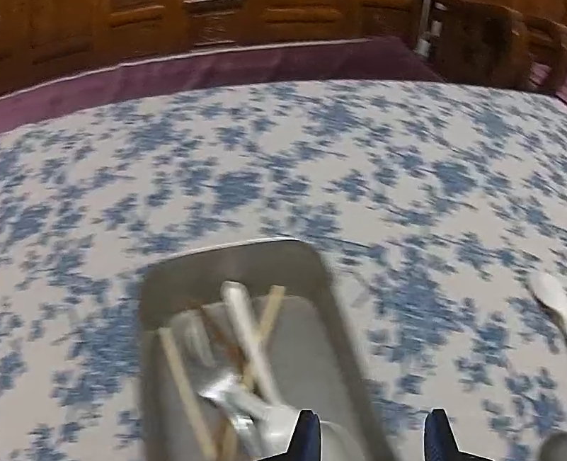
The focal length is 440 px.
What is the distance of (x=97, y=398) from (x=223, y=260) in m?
0.129

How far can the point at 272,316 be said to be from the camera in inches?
11.65

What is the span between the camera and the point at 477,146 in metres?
0.510

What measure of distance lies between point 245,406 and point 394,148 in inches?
14.19

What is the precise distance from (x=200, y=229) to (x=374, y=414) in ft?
0.738

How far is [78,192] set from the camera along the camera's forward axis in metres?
0.447

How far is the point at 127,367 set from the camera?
11.09 inches

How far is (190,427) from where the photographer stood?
245 mm

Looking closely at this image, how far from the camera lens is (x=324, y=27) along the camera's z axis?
1179 mm

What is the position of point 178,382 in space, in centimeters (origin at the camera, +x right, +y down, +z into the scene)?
(-7.2, 9.5, 26.9)

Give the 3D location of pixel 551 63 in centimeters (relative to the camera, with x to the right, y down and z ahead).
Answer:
(54.3, -39.3, 76.6)

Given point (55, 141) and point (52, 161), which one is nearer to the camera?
point (52, 161)

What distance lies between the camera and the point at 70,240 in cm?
38.8

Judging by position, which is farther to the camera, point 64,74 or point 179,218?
point 64,74

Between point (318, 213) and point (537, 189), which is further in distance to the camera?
point (537, 189)

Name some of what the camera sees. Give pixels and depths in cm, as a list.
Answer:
- metal tray (352, 357): 27.0 cm
- white plastic spoon (566, 322): 28.4 cm
- tablecloth (446, 188): 43.6 cm

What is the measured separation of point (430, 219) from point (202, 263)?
0.221m

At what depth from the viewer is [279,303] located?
312 mm
